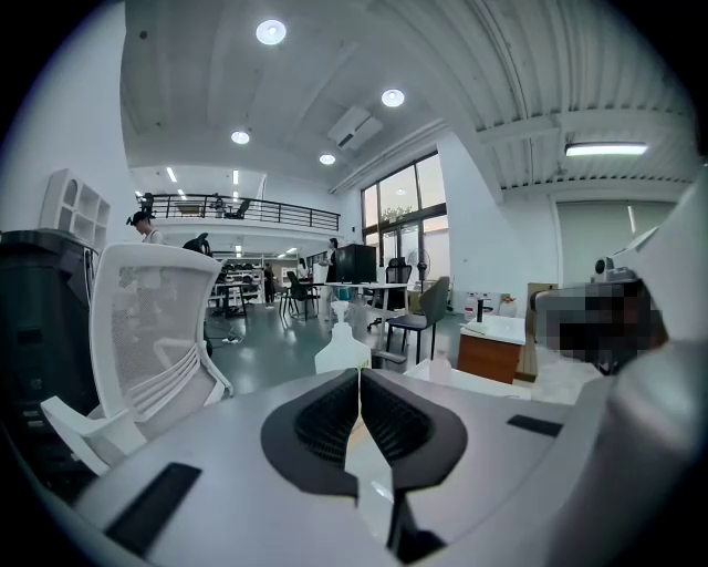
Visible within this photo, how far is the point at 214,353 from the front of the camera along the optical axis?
5.011 ft

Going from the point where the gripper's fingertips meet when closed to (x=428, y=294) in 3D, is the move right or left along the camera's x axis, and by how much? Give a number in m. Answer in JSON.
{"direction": "right", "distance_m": 0.535}

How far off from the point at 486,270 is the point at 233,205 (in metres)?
7.93

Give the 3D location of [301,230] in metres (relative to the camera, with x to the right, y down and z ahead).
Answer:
(-2.071, -2.084, 6.007)

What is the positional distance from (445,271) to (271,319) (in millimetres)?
4326

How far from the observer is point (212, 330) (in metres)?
2.27

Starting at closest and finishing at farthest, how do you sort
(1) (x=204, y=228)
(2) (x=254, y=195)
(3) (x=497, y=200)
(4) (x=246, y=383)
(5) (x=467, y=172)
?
1. (4) (x=246, y=383)
2. (3) (x=497, y=200)
3. (5) (x=467, y=172)
4. (1) (x=204, y=228)
5. (2) (x=254, y=195)

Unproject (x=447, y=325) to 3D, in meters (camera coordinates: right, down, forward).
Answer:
(1.645, 0.709, 2.754)

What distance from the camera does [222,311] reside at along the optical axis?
3.55 metres

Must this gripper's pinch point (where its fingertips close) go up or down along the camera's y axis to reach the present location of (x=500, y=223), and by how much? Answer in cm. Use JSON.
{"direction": "up", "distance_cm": 136.6}

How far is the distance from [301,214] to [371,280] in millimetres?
5505

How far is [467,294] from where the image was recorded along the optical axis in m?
2.86

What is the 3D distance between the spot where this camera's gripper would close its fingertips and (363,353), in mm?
207

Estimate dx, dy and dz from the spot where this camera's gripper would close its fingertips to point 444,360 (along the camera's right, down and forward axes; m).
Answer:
(0.297, 0.206, 0.402)

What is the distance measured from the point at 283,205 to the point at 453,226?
18.610ft

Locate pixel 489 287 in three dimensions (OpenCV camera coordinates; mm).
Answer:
(2855, 35, 3025)

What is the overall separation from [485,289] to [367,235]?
4.35 meters

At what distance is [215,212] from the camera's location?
434.0cm

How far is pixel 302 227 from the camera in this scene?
19.722 ft

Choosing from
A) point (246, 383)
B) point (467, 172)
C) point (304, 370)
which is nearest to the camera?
point (246, 383)

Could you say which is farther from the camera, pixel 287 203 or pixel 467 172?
pixel 287 203

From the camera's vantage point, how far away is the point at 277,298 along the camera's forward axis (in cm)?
573.0

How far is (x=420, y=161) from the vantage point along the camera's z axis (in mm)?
4251

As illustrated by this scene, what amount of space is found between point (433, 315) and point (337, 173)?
7410 millimetres

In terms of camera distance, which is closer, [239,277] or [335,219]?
[239,277]

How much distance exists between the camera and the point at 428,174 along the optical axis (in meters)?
4.14
